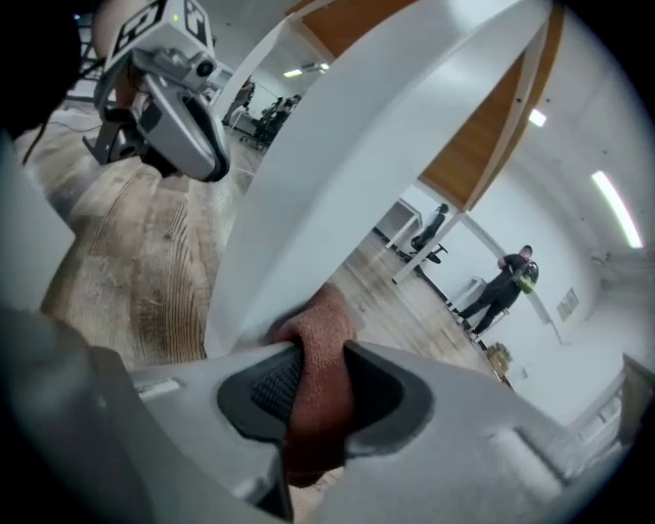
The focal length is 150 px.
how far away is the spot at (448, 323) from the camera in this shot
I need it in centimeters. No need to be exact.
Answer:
Approx. 131 cm.
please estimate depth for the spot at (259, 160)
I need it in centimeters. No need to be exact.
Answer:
Approx. 145 cm.
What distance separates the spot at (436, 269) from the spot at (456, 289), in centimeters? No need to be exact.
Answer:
Approx. 54 cm.
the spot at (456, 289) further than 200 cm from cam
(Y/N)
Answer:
Y.
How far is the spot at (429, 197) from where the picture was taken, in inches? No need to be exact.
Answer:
Approx. 104 in.
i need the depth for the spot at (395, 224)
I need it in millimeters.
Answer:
Approx. 3054 mm.
